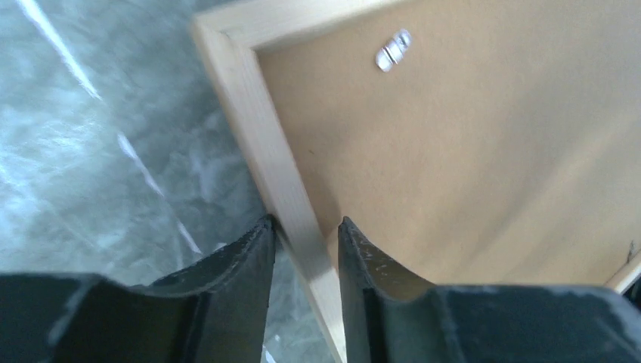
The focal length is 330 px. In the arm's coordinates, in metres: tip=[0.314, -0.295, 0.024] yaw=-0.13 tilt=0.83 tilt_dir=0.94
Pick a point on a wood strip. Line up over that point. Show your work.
Wood strip: at (230, 58)
Going straight down, the gripper lands at: (306, 221)
Error right in the picture ~ -0.035 m
Error up in the picture ~ 0.066 m
Picture right, in the arm's axes = (cos(yaw), sin(yaw)) = (cos(-0.13), sin(-0.13)) = (0.992, -0.130)
Picture up, in the arm's axes = (-sin(yaw), cos(yaw)) = (0.130, 0.992)
Move = error right * picture right + error up * picture up = -0.035 * (0.992, -0.130) + 0.066 * (0.130, 0.992) = (-0.026, 0.070) m
Goal = tip + move = (0.314, -0.295) + (-0.026, 0.070) = (0.288, -0.225) m
Length of the move = sqrt((-0.026)**2 + 0.070**2) = 0.075 m
Lined up to begin with (within 0.02 m)? 0.075 >= 0.02, so no
